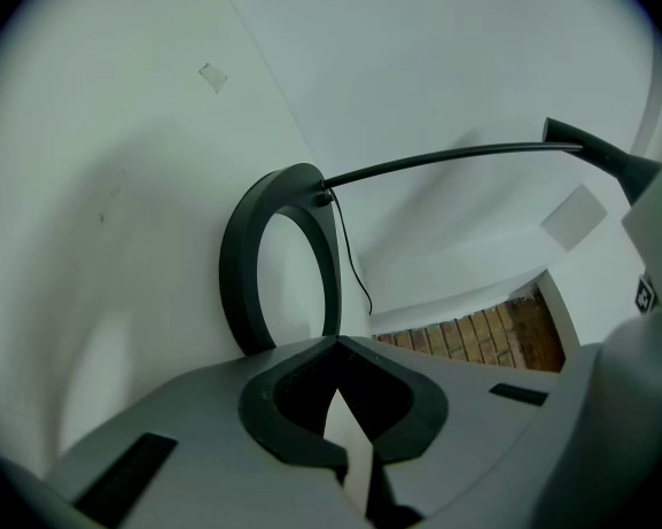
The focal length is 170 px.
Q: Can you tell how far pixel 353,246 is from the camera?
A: around 16.6 in
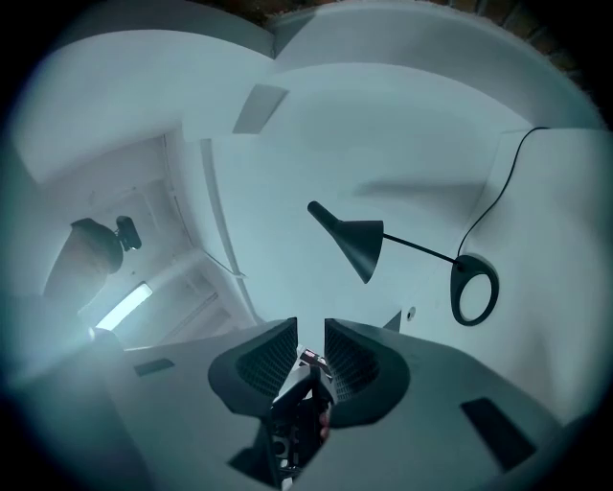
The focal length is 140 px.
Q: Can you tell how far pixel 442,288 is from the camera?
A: around 13.7 in
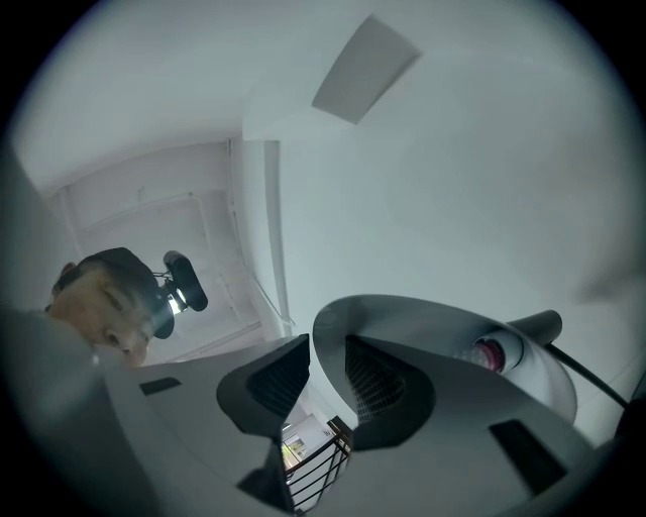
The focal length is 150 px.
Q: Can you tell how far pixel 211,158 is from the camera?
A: around 38.1 in
